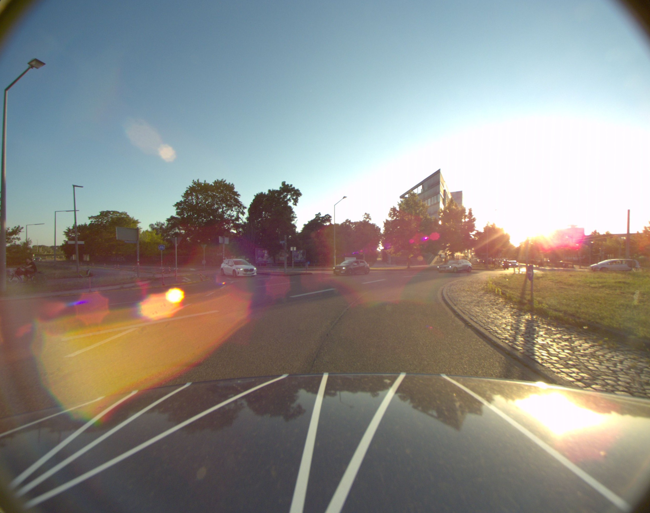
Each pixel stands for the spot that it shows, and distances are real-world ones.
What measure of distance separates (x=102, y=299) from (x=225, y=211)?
50.3 m

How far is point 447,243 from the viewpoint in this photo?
40.5m

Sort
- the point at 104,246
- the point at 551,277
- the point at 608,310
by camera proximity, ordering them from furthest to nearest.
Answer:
the point at 104,246
the point at 551,277
the point at 608,310

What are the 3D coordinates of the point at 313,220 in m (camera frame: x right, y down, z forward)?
(-4.02, -12.04, 71.18)

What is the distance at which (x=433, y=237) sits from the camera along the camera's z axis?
118 ft

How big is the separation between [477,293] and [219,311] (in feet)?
32.5

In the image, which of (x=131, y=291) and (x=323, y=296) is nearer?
(x=323, y=296)

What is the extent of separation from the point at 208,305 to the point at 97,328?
292cm

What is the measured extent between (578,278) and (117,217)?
84016 mm

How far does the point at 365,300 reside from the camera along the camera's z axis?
8702 mm

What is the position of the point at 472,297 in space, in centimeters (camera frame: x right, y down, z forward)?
(555, 147, 865)

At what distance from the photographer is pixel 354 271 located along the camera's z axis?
21057mm

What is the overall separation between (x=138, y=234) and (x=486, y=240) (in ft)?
229

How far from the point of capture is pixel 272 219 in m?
39.5

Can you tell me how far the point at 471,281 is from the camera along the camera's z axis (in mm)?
14476

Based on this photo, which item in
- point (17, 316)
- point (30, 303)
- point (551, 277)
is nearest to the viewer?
point (17, 316)

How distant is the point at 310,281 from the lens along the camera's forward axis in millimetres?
16076

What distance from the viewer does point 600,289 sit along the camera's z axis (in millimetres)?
9081

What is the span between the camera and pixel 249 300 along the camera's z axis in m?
9.23

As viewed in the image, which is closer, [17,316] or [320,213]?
[17,316]

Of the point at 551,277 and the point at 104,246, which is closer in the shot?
the point at 551,277

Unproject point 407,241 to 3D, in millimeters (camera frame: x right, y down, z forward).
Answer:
(12585, -2682, 35521)

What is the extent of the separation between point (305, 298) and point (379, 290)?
3997mm
